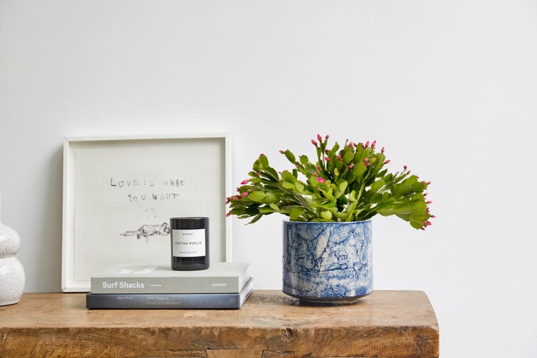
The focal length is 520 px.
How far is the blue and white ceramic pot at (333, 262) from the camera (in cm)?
101.8
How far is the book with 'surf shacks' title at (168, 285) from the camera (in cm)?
104.5
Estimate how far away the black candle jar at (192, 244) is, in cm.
109.8
